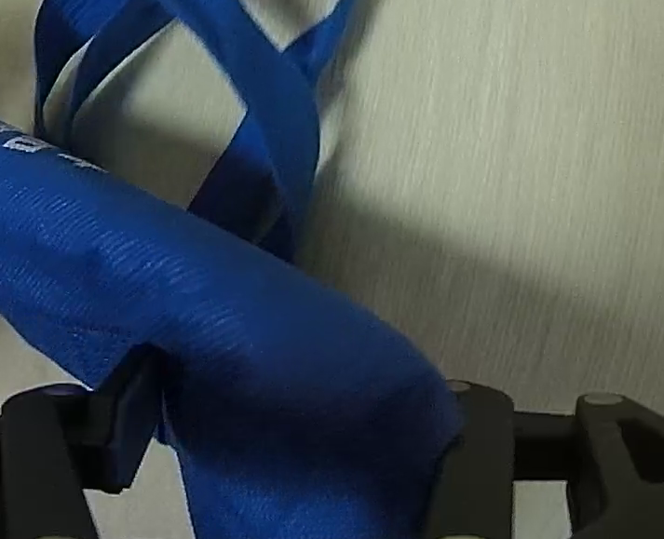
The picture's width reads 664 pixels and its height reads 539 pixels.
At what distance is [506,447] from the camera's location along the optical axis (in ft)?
0.276

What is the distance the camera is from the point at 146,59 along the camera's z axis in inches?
7.90

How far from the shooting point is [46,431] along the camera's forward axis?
83 millimetres

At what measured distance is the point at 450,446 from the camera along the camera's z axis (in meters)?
0.087

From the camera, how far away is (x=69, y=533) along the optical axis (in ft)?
0.206

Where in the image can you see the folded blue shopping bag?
[183, 299]

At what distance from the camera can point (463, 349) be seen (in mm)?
145

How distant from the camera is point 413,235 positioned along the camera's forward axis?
6.01 inches

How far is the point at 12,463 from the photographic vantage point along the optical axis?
2.98 inches
